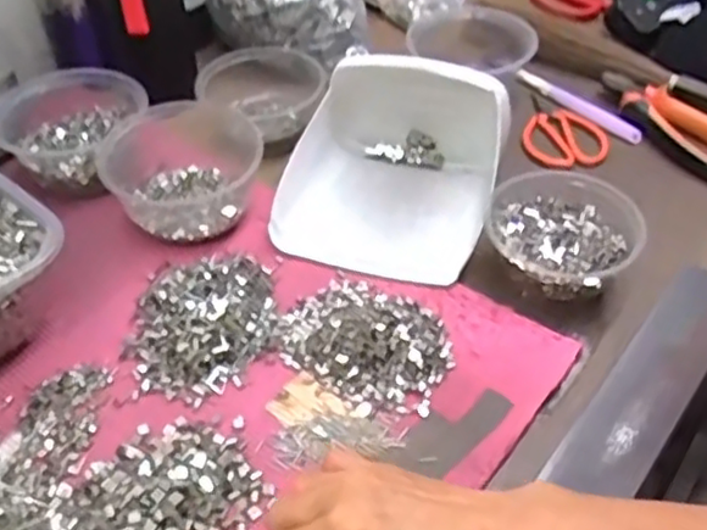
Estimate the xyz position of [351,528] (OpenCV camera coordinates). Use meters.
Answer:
(-0.001, 0.111, 0.326)

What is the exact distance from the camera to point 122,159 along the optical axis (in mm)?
595

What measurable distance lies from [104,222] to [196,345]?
6.08 inches

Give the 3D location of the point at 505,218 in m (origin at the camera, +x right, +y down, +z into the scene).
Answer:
(0.106, -0.032, 0.536)

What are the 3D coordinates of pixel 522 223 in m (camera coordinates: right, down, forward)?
(0.116, -0.029, 0.530)

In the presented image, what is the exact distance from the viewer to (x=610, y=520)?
338mm

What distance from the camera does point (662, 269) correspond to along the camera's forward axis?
1.788 ft

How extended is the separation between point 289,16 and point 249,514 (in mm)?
454

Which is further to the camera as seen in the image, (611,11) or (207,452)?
(611,11)

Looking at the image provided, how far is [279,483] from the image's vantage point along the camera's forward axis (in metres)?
0.43

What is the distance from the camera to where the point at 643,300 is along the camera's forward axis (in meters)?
0.53

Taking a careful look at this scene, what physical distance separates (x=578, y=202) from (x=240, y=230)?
248 mm

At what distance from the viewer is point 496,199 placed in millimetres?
547

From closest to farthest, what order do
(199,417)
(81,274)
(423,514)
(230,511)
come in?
(423,514)
(230,511)
(199,417)
(81,274)

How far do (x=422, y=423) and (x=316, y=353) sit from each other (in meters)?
0.08

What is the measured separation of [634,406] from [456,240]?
175 mm

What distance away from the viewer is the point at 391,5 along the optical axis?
0.82 m

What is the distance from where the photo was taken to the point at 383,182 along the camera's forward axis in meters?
0.62

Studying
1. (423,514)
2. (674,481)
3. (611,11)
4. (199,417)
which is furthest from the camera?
(674,481)

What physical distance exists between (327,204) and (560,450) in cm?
25.4

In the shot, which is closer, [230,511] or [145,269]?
[230,511]

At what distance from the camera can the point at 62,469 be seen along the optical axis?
1.443 feet

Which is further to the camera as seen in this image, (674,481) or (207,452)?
(674,481)
